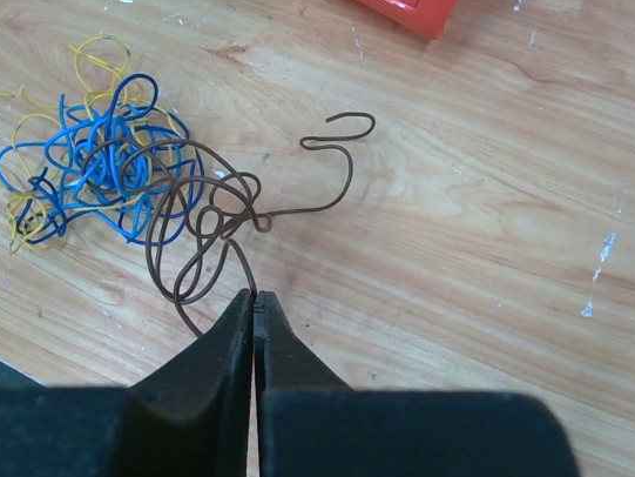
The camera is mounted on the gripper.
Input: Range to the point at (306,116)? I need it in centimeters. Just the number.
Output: 26.7
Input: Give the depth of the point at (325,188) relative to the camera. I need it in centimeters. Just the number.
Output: 25.9
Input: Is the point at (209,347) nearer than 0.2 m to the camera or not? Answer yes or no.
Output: Yes
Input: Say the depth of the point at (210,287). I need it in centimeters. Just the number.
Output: 25.1
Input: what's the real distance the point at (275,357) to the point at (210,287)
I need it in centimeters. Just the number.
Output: 16.6
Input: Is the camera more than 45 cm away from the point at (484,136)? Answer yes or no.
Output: No
